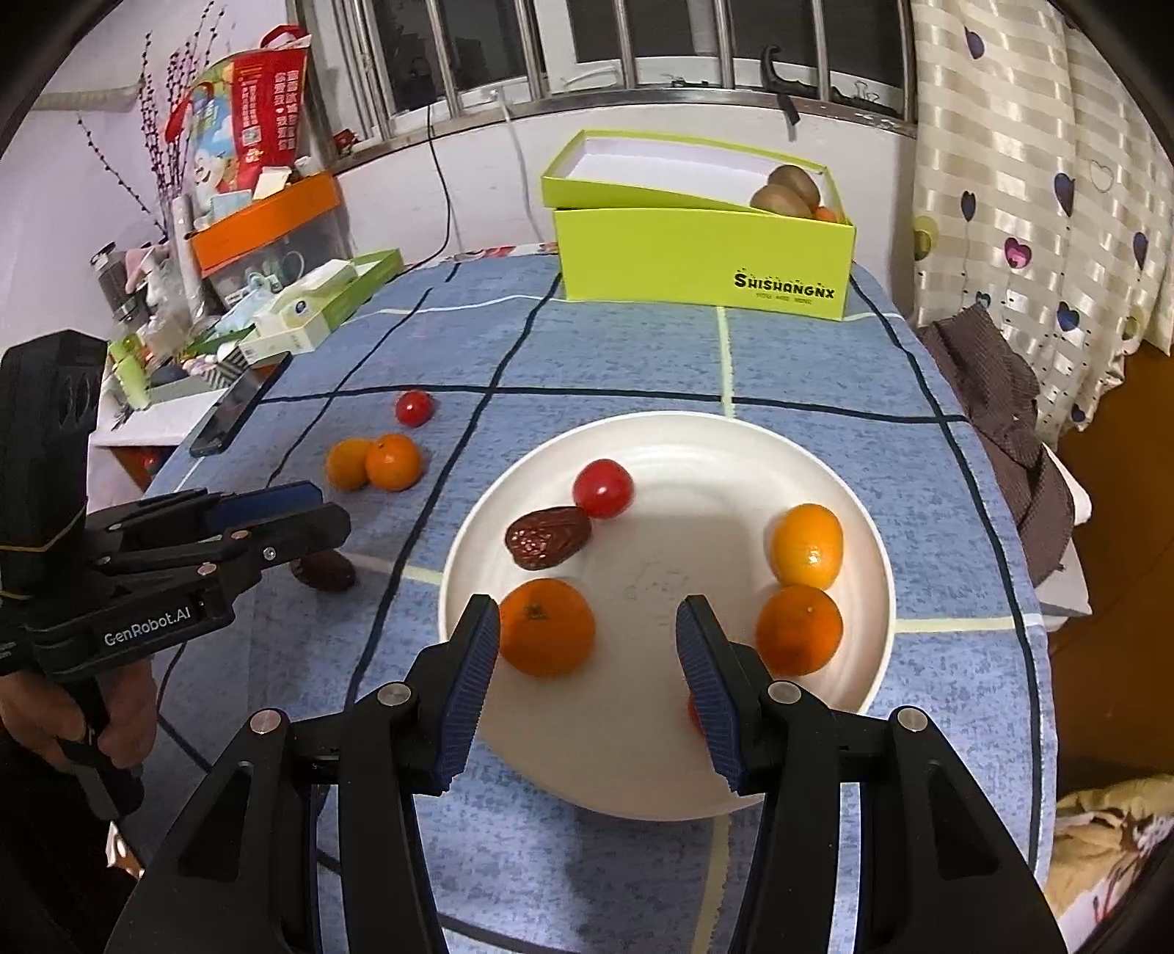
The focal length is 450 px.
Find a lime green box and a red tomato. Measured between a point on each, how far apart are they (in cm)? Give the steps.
Lime green box: pixel (654, 216), depth ≈ 32.7 cm
Red tomato: pixel (605, 488), depth ≈ 21.3 cm
Offset in the image plane ≈ 23.5 cm
Depth offset = 32.7 − 21.3 = 11.4 cm
Straight-line distance = √(offset in the image plane² + depth offset²) = √(23.5² + 11.4²) = 26.1 cm
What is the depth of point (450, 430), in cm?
30.0
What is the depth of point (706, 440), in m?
0.234
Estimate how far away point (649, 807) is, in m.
0.120
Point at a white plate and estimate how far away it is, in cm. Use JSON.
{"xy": [605, 737], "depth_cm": 15.6}
